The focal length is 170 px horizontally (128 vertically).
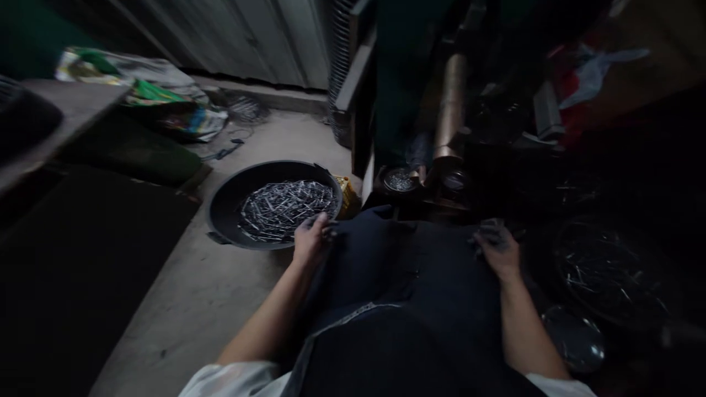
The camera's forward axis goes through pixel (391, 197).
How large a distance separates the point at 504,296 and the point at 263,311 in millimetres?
430

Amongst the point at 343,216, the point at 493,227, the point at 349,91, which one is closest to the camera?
the point at 349,91

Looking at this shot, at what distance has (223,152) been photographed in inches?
41.40

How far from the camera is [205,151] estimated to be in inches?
43.48

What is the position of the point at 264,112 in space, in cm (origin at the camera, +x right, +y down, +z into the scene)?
(-86.4, -77.0, 117.5)

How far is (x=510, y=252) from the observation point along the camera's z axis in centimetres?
33.9

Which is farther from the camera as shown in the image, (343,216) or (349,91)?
(343,216)

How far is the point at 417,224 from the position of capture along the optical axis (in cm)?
49.0

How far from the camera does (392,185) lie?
2.768ft

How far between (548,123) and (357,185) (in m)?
0.921

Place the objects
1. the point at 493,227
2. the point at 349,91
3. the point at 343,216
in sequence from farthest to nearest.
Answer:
the point at 343,216, the point at 493,227, the point at 349,91

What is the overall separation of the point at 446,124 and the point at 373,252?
387mm

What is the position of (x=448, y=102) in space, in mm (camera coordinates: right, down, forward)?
(87, -190, 261)

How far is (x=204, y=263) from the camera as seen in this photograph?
2.923 feet

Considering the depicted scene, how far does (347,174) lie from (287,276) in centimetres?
90.9

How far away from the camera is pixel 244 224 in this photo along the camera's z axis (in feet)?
2.288

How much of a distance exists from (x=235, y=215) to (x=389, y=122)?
2.524 feet

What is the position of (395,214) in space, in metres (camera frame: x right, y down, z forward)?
(0.022, 0.119, 0.920)

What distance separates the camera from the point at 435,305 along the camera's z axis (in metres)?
0.405

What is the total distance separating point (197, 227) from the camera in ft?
3.011

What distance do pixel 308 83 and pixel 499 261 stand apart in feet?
4.867
